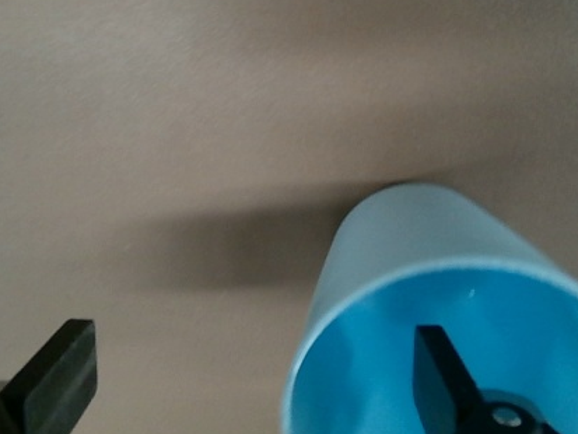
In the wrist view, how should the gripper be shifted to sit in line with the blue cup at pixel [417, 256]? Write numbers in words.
right by four centimetres / up by four centimetres

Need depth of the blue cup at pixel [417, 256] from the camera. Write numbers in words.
twelve centimetres

